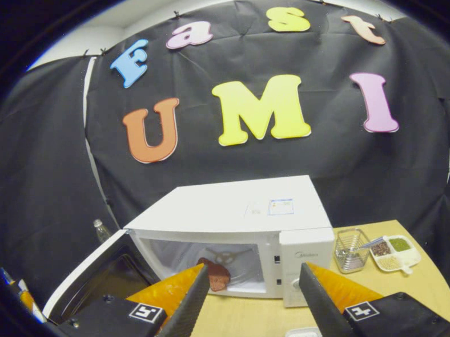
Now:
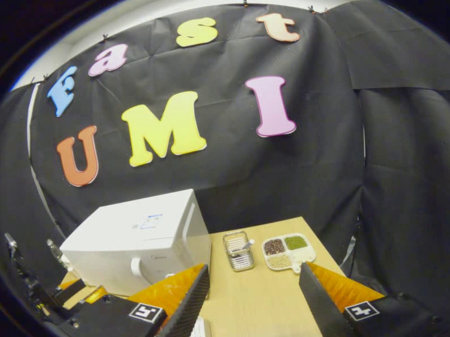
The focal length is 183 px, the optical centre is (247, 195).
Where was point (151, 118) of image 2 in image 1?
[249, 96]
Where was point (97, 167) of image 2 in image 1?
[175, 143]
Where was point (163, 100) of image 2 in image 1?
[262, 80]
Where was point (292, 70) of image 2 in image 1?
[388, 71]
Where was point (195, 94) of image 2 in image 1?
[297, 79]
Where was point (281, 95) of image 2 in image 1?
[384, 93]
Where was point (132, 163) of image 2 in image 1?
[221, 142]
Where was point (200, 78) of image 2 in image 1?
[300, 64]
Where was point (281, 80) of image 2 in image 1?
[382, 78]
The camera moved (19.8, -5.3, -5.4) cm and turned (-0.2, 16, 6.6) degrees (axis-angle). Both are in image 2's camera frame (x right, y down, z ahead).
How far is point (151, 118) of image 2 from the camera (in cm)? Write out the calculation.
In image 1: (249, 96)
Lens distortion: too large to triangulate
Depth by eye ≈ 64.7 cm
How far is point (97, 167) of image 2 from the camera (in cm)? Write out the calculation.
In image 1: (175, 143)
Lens distortion: too large to triangulate
Depth by eye ≈ 61.8 cm
